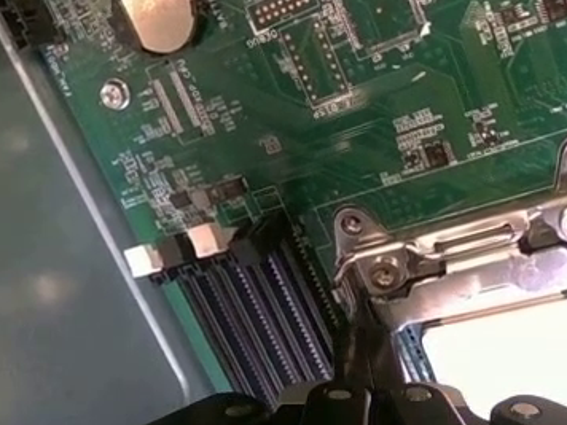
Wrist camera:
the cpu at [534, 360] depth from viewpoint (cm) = 15
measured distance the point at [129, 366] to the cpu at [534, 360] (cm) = 10
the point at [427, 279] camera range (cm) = 15
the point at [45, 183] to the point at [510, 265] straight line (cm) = 12
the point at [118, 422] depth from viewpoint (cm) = 17
